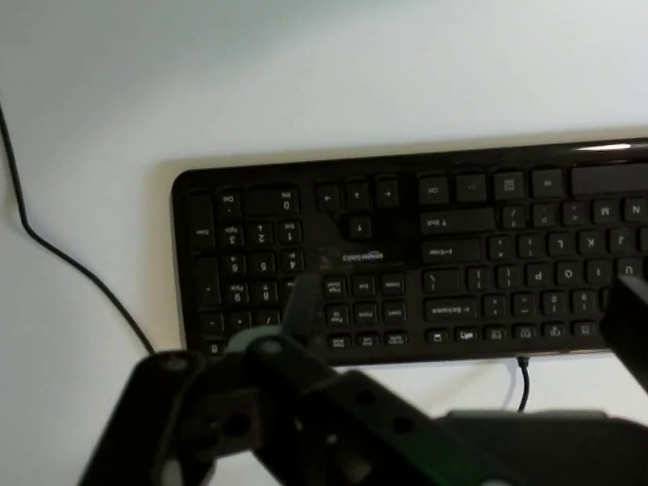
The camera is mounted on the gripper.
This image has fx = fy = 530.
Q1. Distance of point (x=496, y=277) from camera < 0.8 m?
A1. Yep

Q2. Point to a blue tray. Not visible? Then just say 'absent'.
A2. absent

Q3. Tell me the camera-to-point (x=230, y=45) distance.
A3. 0.345 m

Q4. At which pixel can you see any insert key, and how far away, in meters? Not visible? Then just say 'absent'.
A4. (x=393, y=312), 0.345 m

